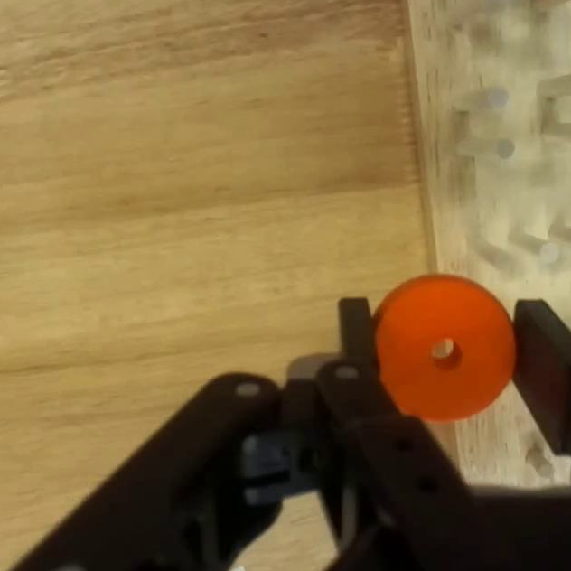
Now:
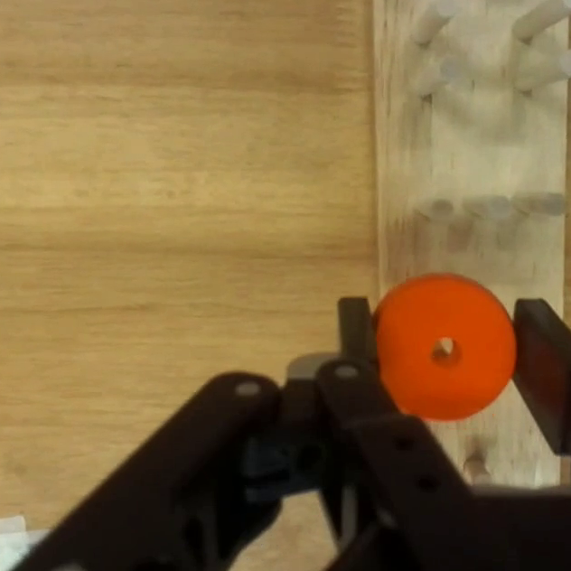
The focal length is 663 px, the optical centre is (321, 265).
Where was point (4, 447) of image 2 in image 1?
hidden
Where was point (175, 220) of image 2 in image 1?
[283, 312]
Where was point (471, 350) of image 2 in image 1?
moved
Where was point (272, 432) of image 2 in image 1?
on the gripper
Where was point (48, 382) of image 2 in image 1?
hidden
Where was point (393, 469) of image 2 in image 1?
on the gripper
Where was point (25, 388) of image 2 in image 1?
hidden
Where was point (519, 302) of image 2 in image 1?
on the gripper
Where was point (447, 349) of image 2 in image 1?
moved
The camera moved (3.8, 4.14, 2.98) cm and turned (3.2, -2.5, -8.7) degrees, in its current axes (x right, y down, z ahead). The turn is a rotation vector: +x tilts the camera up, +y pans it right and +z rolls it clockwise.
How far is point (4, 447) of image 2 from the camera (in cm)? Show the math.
Match in image 1: hidden, so can't triangulate
Estimated depth ≈ 21.2 cm
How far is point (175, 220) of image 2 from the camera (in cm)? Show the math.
Match in image 1: (283, 312)
Lens distortion: small
Without the rotation = (283, 312) rotated by (-3.2, 2.5, 8.7) degrees = (302, 345)
Shift in x = 302 - 175 = 127 px
Pixels from centre = 302 - 321 = -19 px
Depth = (focal length * move right - pixels from centre * move ahead) / shift = (663 * 3.8 - (-19) * 2.98) / 127 = (2519.4 - (-56.62)) / 127 = 2576.02 / 127 = 20.3 cm
